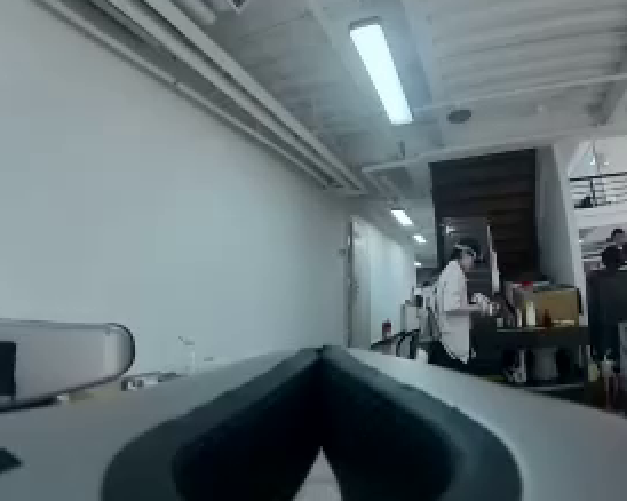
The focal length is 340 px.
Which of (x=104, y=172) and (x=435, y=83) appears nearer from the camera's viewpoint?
(x=104, y=172)

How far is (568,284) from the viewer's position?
2947mm

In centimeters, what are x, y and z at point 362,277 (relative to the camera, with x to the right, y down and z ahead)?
(73.9, 42.4, 522.3)

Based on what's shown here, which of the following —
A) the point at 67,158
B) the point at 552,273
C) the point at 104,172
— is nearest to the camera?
the point at 67,158

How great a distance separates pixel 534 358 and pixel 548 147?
2136 mm

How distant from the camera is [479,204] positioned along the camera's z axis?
3.92 metres

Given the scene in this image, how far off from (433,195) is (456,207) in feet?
1.06

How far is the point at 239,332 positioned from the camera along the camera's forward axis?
2594mm

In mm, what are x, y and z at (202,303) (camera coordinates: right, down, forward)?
(-734, 362, 2271)

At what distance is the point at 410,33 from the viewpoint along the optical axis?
1.91 metres

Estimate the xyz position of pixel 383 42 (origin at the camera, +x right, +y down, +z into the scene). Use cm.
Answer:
(37.7, -110.4, 160.0)

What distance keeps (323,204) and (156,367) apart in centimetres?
279.3

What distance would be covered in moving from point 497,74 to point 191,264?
267.8 cm

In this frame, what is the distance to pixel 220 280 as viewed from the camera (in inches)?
96.04

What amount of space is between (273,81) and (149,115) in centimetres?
107.2

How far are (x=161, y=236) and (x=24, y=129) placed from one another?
956mm

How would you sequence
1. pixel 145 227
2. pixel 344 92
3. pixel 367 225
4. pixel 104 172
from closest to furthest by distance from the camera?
pixel 104 172, pixel 145 227, pixel 344 92, pixel 367 225

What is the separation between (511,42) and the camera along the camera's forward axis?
6.186ft

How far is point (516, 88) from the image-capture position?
2.40 metres

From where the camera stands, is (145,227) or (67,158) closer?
(67,158)

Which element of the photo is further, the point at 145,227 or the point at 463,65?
the point at 463,65

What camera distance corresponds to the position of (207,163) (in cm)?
234.3

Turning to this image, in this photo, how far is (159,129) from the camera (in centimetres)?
193.7
